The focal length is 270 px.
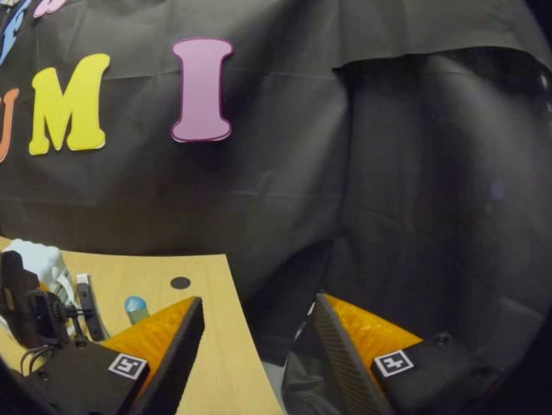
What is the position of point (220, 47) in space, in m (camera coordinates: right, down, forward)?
(-0.143, -0.495, 0.618)

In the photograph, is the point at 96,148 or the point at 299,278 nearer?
the point at 96,148

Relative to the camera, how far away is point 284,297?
96.3cm

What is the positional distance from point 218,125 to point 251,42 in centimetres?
29.7

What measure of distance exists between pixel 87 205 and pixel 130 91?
393mm

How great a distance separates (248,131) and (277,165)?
138 millimetres

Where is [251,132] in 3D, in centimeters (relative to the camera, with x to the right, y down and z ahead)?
(-6.4, -23.7, 73.4)

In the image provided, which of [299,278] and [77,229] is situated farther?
[299,278]

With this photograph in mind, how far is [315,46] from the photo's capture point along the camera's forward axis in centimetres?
70.0

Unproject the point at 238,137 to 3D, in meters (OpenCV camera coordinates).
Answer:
(-0.101, -0.220, 0.729)

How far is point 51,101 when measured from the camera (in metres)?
0.530

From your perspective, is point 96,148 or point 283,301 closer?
point 96,148

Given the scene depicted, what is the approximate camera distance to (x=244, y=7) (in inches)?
23.35

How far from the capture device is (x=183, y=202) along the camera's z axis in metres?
0.746

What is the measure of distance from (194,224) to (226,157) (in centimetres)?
23.9

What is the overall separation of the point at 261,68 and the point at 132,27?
16.28 inches

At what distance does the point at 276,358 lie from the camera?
1051 mm

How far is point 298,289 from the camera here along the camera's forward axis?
3.155 ft

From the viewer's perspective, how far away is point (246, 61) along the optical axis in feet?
2.159

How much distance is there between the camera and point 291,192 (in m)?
0.823

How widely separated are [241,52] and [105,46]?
40.0 cm
